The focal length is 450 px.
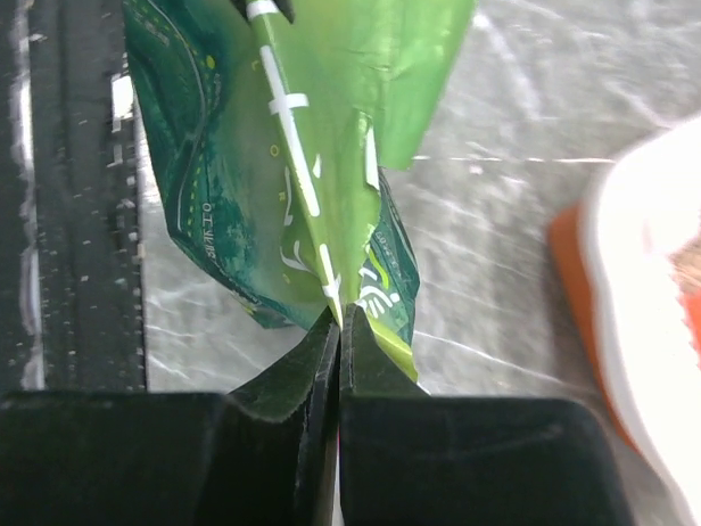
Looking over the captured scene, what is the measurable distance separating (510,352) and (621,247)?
0.142m

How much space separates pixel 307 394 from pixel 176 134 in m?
0.142

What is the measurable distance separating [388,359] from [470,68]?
0.328 m

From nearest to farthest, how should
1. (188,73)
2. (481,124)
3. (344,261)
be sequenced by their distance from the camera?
(344,261) → (188,73) → (481,124)

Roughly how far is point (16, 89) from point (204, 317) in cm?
19.1

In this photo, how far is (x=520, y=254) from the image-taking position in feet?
1.216

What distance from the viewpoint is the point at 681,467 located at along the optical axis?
275mm

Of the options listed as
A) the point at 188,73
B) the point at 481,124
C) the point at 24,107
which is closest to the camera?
the point at 188,73

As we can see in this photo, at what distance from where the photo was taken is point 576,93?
14.85 inches

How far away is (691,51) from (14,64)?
0.547 m

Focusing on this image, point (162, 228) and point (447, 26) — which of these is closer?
point (447, 26)

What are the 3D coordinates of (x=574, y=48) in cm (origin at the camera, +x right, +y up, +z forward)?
(19.2, 18.4, 37.6)

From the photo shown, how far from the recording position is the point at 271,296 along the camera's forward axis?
160 mm

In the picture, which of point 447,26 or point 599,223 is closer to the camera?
point 447,26

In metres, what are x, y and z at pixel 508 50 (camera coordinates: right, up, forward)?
(0.130, 0.175, 0.363)

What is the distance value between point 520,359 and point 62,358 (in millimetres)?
345

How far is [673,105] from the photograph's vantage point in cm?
39.8

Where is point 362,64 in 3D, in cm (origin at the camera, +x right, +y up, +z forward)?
(0.4, 7.0, 15.6)

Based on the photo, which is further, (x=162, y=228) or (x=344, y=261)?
(x=162, y=228)

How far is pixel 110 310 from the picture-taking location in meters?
0.308

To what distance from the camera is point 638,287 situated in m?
0.264

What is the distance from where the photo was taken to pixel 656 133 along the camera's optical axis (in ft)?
1.294

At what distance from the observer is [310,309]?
14.9 centimetres
